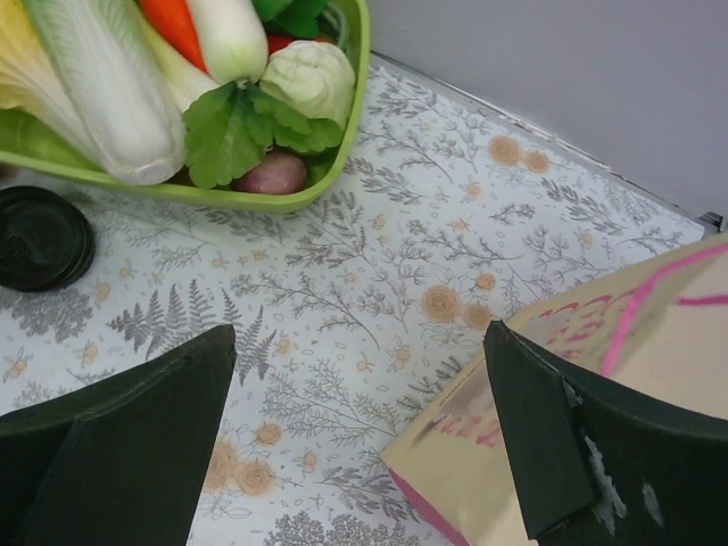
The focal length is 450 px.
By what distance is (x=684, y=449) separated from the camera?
0.188ft

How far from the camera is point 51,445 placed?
0.206ft

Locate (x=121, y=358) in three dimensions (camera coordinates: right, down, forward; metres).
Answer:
(-0.227, 0.076, 0.414)

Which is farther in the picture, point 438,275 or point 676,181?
point 676,181

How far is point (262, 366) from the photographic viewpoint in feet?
1.398

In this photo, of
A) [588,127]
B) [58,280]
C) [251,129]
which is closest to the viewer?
[251,129]

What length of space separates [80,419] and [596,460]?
8.9 centimetres

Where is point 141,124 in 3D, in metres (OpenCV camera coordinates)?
(-0.164, -0.113, 0.326)

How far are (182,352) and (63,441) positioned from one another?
0.050 meters

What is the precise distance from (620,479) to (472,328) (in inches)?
15.47

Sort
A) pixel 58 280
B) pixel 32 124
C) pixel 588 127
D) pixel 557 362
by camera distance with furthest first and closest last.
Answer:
pixel 588 127, pixel 32 124, pixel 58 280, pixel 557 362

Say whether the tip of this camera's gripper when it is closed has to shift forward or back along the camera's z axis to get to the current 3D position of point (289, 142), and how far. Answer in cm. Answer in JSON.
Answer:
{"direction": "forward", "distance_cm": 20.1}

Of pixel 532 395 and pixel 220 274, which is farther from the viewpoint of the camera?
pixel 220 274

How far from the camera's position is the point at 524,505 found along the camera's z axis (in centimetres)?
11.4

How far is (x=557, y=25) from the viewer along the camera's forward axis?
16.61 inches

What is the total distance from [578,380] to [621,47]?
1.451 feet

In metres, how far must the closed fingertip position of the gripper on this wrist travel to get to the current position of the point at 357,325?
0.298

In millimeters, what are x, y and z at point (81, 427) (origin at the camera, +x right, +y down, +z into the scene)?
(-45, 24, 70)

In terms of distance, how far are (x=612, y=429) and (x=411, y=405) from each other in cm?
37.0

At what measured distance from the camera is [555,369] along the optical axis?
0.336ft

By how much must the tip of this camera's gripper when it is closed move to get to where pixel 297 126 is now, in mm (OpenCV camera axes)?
(-49, -133, 186)

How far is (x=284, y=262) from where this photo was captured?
0.456m

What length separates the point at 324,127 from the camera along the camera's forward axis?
0.339m

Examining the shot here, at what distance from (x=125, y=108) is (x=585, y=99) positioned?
0.447m

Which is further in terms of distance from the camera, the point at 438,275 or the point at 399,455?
the point at 438,275

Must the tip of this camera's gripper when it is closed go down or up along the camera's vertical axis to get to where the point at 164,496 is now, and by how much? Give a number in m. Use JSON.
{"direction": "down", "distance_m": 0.029}

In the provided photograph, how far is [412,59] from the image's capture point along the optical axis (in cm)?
54.0
